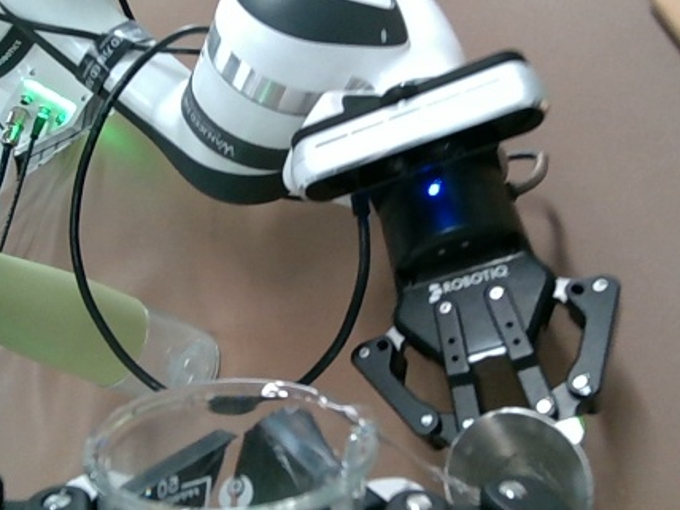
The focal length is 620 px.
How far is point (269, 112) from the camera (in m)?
0.346
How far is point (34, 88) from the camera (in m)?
0.869
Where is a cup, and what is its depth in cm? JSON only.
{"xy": [227, 482], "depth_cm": 13.0}
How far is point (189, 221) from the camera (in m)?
0.642
